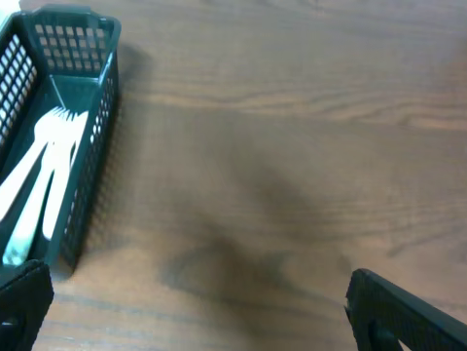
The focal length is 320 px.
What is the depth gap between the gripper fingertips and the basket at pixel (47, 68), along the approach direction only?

approximately 35.6 cm

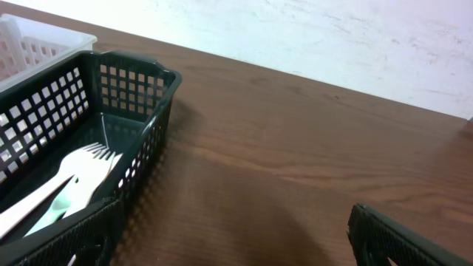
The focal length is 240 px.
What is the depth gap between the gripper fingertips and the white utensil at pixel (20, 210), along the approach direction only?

approximately 8.3 cm

